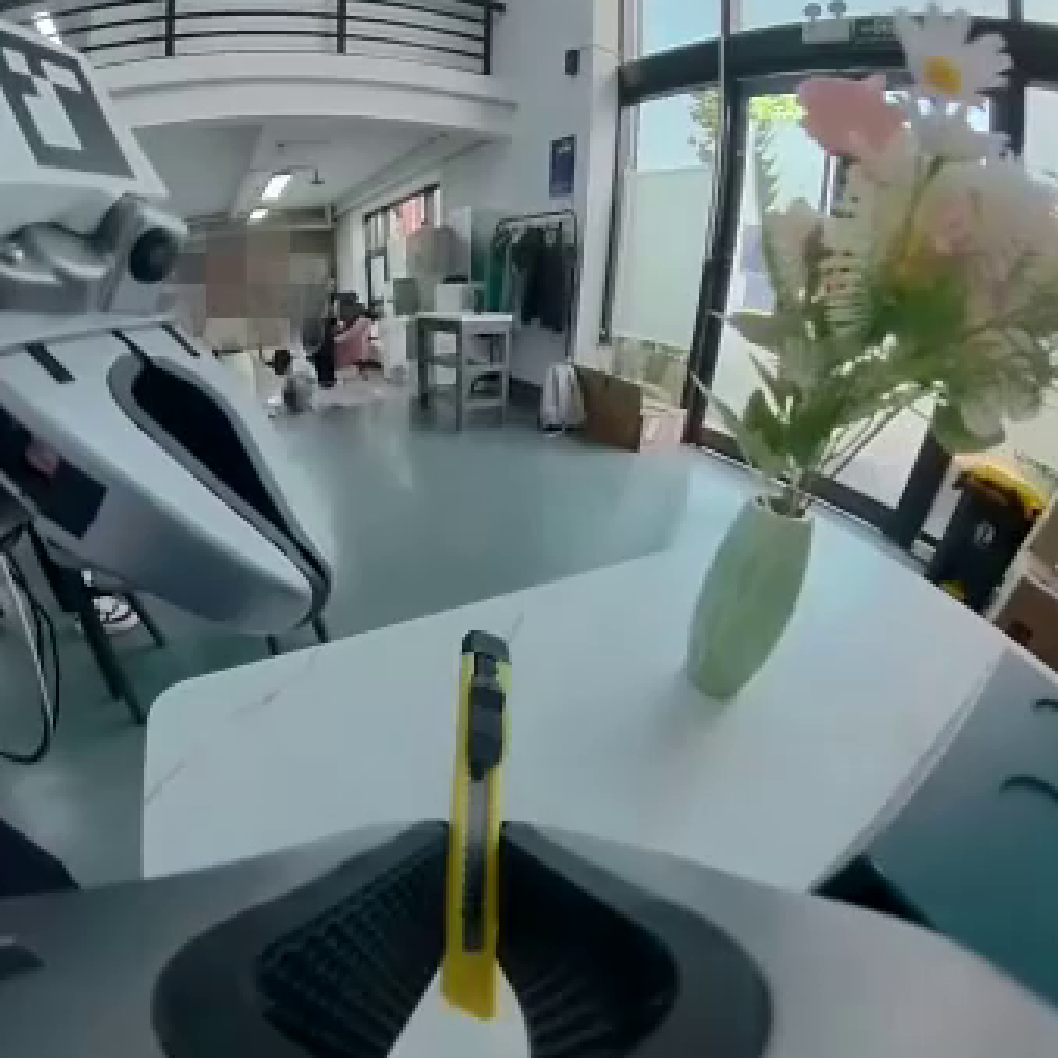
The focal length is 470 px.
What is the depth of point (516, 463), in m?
2.712
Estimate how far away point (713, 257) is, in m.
2.446
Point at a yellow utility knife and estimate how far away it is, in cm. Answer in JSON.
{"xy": [482, 656], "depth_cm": 13.6}
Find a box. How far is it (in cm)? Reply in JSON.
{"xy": [628, 419], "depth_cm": 291.3}
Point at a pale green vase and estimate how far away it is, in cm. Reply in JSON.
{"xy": [747, 603], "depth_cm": 24.1}
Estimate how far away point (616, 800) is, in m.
0.232
